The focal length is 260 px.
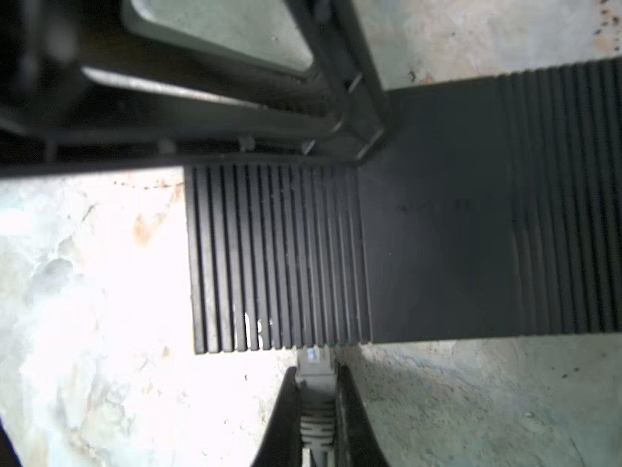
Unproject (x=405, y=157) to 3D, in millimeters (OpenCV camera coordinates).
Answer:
(29, -21, 78)

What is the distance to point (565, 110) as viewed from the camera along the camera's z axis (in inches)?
3.01

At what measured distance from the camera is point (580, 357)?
8.8 centimetres

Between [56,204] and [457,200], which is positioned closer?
[457,200]

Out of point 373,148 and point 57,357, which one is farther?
point 57,357

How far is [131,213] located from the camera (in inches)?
4.33

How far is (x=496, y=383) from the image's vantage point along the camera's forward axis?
0.299ft

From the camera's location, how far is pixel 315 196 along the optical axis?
8.3cm

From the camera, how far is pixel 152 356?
108 millimetres

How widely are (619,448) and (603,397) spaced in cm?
1.6

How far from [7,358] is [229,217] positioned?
0.398 ft

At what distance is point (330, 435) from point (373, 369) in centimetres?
3.6

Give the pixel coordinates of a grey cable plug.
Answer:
(315, 404)

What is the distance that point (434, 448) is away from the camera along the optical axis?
94 millimetres

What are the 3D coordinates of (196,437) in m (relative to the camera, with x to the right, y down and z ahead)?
(-0.045, 0.075, 0.105)

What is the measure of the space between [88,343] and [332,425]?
0.107 meters

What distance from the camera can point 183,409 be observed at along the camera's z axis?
10.6 centimetres
